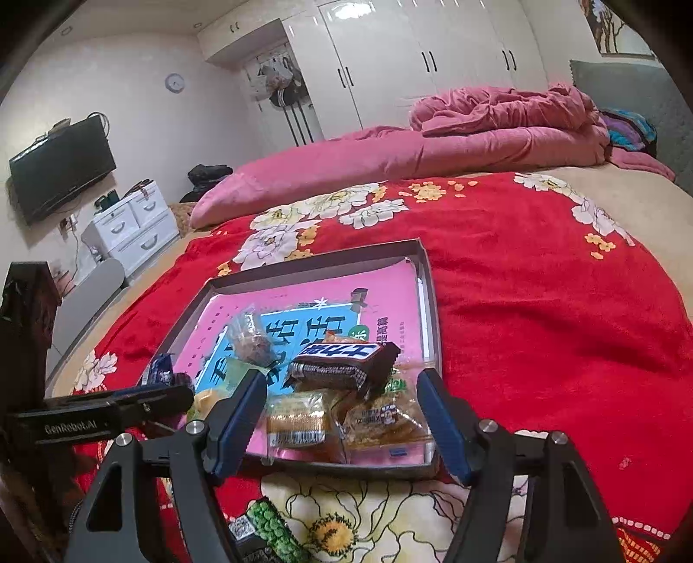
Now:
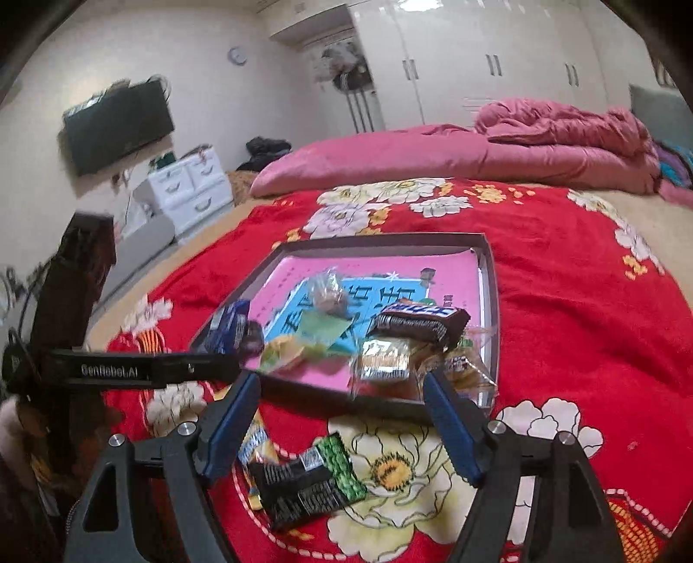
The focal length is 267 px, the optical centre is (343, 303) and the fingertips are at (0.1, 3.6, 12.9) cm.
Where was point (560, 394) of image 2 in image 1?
[527, 422]
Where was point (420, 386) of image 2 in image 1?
[346, 443]
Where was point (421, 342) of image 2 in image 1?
[342, 391]
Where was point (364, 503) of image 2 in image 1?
out of view
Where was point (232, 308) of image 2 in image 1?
[155, 364]
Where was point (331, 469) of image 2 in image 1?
[264, 537]
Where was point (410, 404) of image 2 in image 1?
[334, 467]
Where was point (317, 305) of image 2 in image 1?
[237, 352]
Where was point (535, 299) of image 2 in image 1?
[487, 306]
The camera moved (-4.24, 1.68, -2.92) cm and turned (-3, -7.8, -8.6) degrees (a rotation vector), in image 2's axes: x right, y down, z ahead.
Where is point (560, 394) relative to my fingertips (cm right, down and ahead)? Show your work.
Same point in image 1: (527, 422)
Lens distortion: too large to triangulate
Estimated depth ≈ 13.8 cm
Right of the camera ≈ 15.8 cm
Down from the camera ≈ 6.6 cm
From the fingertips = (right, down, depth) − fingertips = (15.8, 6.6, 13.8) − (0.1, 3.6, 12.9) = (15.7, 3.0, 0.9) cm
Would closing now pinch that exact spot? no
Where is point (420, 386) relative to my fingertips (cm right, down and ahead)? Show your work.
Same point in image 1: (346, 443)
Lens distortion: too large to triangulate
Estimated depth ≈ 16.3 cm
Right of the camera ≈ 5.0 cm
Down from the camera ≈ 5.4 cm
From the fingertips = (right, down, depth) − fingertips = (5.0, 5.4, 16.3) − (0.1, 3.6, 12.9) = (4.9, 1.8, 3.4) cm
Would closing now pinch that exact spot? no
